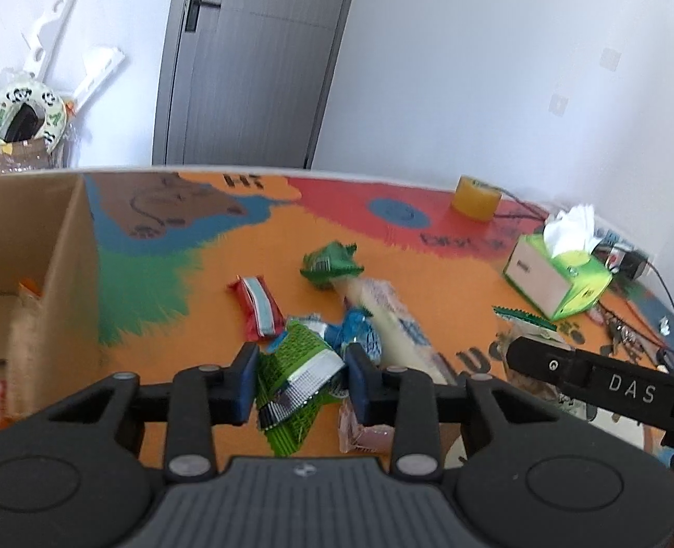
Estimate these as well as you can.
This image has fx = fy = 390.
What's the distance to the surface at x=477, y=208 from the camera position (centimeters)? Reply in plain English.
Roughly 60.3 cm.
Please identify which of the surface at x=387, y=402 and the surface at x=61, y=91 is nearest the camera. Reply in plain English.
The surface at x=387, y=402 is in front.
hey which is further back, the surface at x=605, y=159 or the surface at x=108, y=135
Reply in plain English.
The surface at x=108, y=135 sits farther back.
